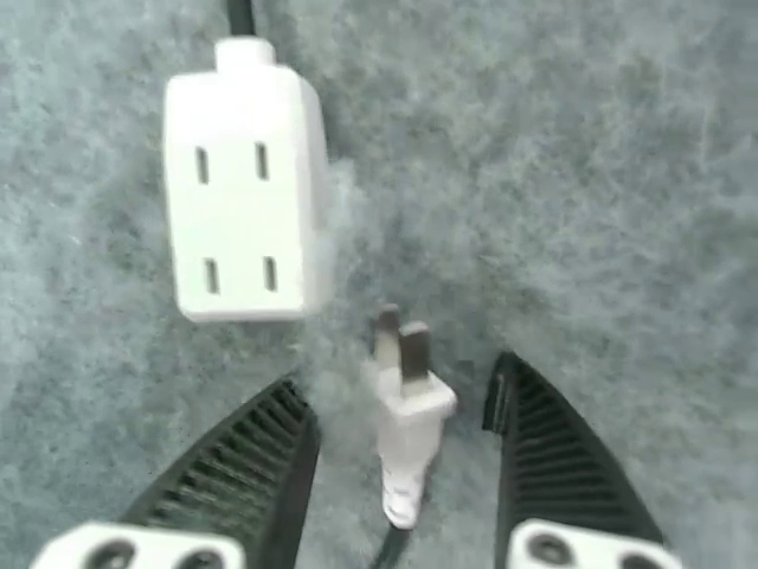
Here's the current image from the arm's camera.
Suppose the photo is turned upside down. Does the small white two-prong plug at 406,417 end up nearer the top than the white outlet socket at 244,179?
yes
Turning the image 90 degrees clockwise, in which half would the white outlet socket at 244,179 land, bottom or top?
top
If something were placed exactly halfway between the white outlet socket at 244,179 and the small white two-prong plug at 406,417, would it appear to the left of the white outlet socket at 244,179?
no
